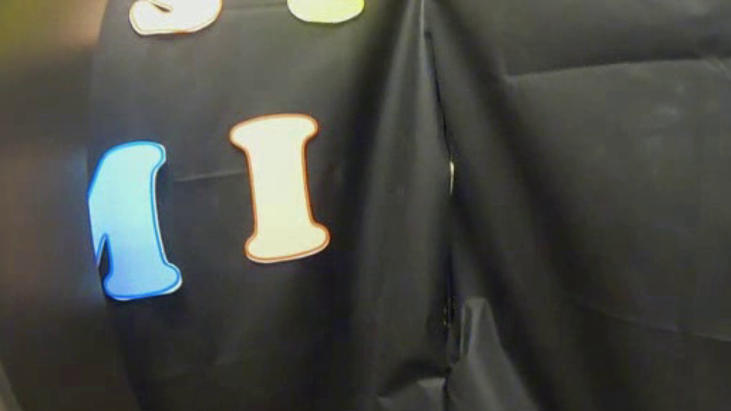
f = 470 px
### If I drew a straight line from pixel (586, 233) to pixel (703, 100), how long would it be?
a) 0.38m b) 0.24m
b

### Am I right that pixel (221, 177) is closer to the camera than pixel (569, 168), or not?
a) Yes b) No
b

### Distance of pixel (703, 100) from the lens?
a) 0.19m b) 0.39m c) 0.81m d) 1.69m
b

### Of the two, pixel (586, 233) and pixel (494, 268), which one is farther back?
a) pixel (494, 268) b) pixel (586, 233)
a

### Is pixel (403, 127) out past 0.6m from the camera?
a) Yes b) No
a

